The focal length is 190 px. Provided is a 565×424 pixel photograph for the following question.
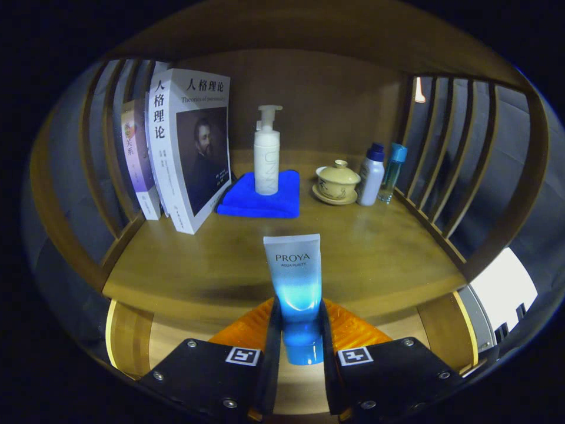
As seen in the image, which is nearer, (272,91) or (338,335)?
(338,335)

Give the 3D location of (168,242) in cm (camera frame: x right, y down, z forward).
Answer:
(-16.9, 4.9, 24.3)

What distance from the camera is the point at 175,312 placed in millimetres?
154

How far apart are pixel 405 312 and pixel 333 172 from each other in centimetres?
27.0

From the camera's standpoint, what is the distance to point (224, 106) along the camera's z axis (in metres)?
0.270

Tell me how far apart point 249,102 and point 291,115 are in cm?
9.1

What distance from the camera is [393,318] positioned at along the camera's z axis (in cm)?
16.1

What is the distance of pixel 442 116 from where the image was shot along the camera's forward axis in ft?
0.720

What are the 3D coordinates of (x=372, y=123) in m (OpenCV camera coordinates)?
(0.194, -0.229, 0.354)

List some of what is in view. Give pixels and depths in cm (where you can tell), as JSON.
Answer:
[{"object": "slatted side rail", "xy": [87, 147]}, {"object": "white pump bottle", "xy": [266, 153], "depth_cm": 29.0}, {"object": "blue-and-white tube", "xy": [294, 282], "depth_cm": 11.8}, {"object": "saucer", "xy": [335, 200], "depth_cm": 32.9}, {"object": "folded blue cloth", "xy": [265, 202], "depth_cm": 30.5}, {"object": "blue cap", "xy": [399, 152], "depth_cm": 29.8}]

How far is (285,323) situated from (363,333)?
0.190 feet

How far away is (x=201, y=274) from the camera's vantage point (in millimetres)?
203

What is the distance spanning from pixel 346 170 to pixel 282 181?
0.130 m

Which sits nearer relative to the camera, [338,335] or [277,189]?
[338,335]

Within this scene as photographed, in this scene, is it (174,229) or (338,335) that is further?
(174,229)

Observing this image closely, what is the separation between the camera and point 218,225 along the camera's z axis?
28.3 centimetres

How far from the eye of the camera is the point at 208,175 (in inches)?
11.15

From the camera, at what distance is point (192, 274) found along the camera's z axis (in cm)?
20.2
